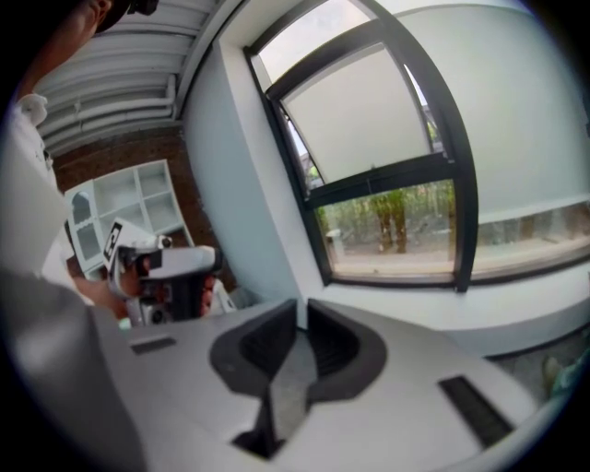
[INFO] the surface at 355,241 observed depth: 1.034 m
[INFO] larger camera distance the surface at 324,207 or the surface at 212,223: the surface at 212,223
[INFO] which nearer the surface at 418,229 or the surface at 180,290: the surface at 180,290
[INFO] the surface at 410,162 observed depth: 0.488 m
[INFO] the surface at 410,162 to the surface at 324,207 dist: 0.669 m
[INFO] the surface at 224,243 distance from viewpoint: 1.400 m
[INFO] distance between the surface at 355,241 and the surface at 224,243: 1.301 m
